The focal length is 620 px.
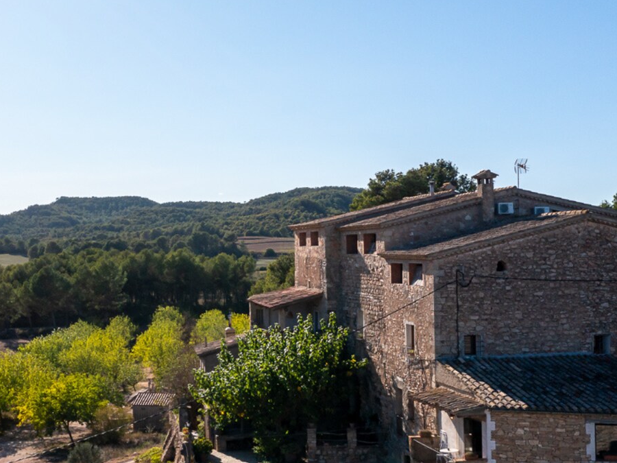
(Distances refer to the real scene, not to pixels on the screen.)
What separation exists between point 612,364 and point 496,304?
157 inches

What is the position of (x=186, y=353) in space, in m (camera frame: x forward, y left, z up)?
(43.09, 8.48, -8.46)

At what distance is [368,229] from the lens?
24705 mm

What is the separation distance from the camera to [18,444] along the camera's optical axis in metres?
40.2

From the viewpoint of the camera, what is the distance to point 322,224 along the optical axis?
90.4 feet

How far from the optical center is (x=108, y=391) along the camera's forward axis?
40.9m

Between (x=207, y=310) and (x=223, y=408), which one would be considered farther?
(x=207, y=310)

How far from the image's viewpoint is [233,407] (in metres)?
23.7

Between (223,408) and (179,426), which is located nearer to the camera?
(223,408)

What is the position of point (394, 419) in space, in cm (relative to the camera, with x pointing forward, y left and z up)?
(2321, -316, -692)

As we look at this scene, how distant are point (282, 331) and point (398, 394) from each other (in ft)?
23.8

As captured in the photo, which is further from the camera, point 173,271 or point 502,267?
point 173,271

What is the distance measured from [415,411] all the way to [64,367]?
3219 centimetres

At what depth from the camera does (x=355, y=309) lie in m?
26.5

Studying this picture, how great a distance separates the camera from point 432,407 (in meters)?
19.9

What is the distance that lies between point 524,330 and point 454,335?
7.44ft

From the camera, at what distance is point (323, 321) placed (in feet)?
91.8

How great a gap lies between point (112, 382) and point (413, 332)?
28639mm

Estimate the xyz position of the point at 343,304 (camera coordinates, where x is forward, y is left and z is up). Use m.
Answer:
(27.67, -1.52, -3.21)

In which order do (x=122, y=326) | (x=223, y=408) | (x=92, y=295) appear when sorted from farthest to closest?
(x=92, y=295), (x=122, y=326), (x=223, y=408)

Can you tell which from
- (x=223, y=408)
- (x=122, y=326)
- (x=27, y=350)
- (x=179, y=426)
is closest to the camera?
(x=223, y=408)

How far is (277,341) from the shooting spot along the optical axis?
25.0 meters

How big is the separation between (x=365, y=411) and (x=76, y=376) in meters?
21.8
